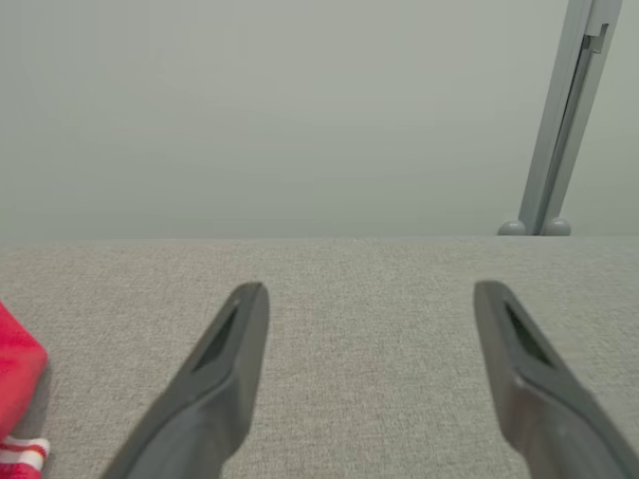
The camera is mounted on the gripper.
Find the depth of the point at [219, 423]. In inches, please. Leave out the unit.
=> 3.1
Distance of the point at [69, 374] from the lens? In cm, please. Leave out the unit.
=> 25.8
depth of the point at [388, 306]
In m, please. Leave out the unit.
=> 0.310
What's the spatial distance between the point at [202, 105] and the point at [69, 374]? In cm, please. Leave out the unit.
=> 42.8
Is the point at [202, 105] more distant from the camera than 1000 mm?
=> Nope
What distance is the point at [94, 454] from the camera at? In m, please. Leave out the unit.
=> 0.217
